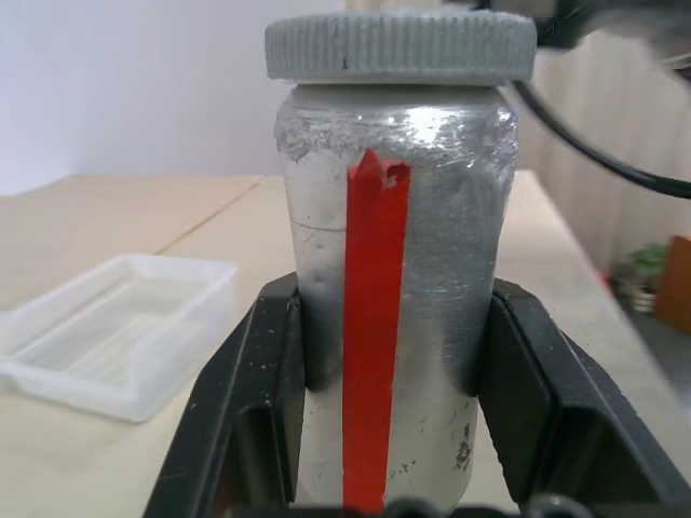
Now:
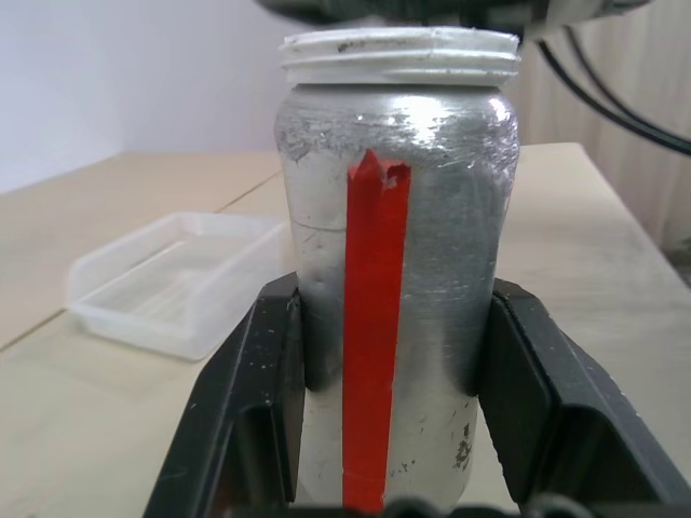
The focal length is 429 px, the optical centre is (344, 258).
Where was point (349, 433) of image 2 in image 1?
on the gripper
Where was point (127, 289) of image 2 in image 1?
[67, 339]
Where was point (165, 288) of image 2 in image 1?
[110, 335]
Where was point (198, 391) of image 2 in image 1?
on the gripper
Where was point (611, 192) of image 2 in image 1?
[563, 224]
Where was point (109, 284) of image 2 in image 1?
[46, 334]
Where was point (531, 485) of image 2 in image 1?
on the gripper
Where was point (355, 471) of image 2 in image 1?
on the gripper
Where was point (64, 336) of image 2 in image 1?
out of view
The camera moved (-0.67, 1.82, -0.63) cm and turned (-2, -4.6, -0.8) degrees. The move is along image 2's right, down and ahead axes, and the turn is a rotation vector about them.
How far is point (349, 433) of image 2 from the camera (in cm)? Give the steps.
Same point in image 1: it moves with the camera, so can't triangulate
Estimated depth: about 8.1 cm
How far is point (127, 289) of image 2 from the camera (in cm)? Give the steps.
Same point in image 1: (67, 339)
Lens distortion: small
Corrected for the turn = (67, 339) rotated by (2, 4.6, 0.8) degrees = (114, 317)
Shift in y = 317 - 289 = 28 px
Pixels from centre = 317 - 258 = 59 px
Depth = (focal length * move down - pixels from centre * move ahead) / shift = (429 * 1.82 - 59 * (-0.63)) / 28 = (780.78 - (-37.17)) / 28 = 817.95 / 28 = 29.2 cm
